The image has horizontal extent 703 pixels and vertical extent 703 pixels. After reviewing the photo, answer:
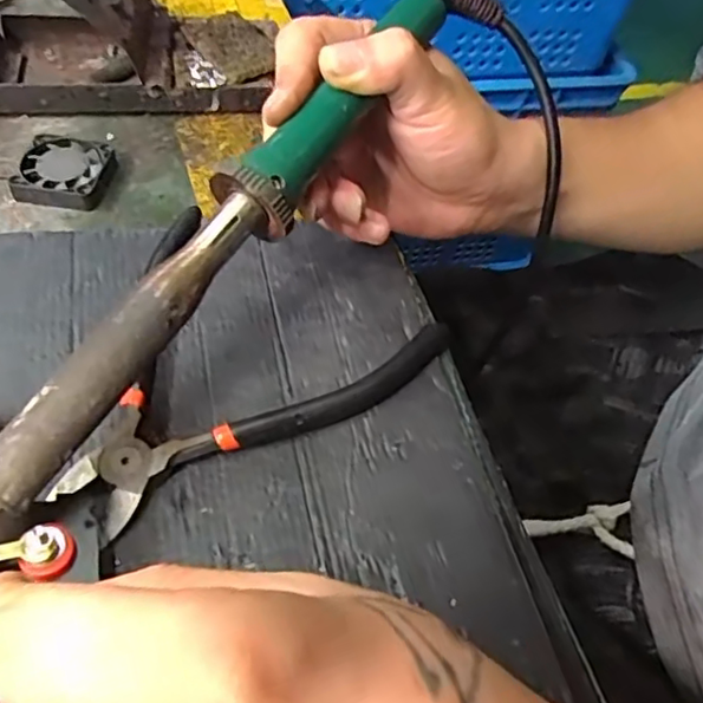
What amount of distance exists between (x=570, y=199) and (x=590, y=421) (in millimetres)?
157

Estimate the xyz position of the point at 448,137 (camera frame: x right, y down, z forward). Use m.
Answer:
(0.038, -0.085, 0.272)

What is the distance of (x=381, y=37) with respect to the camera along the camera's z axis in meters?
0.248

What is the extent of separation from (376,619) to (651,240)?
0.306 metres

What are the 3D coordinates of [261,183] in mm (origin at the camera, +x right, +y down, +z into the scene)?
(-30, -57, 232)

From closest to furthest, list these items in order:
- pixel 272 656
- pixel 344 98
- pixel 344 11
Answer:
pixel 272 656
pixel 344 98
pixel 344 11

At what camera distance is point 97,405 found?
209 mm

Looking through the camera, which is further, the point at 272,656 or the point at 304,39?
the point at 304,39

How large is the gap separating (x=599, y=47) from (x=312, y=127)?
54.2 cm

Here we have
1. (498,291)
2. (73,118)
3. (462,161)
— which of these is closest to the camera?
(462,161)

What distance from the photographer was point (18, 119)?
0.357 m

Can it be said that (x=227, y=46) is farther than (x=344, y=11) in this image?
No

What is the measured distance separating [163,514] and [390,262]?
0.153m

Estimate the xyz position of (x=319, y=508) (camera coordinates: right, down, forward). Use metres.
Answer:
(-0.012, 0.056, 0.254)

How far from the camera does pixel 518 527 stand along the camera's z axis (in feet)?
0.857

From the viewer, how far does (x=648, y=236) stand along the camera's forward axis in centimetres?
37.6

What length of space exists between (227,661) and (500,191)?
241mm

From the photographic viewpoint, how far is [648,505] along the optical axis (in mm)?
373

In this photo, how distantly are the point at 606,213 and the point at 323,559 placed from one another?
22.3 cm

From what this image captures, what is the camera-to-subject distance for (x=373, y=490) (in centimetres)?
26.0

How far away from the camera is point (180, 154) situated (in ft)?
1.197

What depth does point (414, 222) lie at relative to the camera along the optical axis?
1.048 ft

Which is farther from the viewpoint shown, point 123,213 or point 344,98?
point 123,213
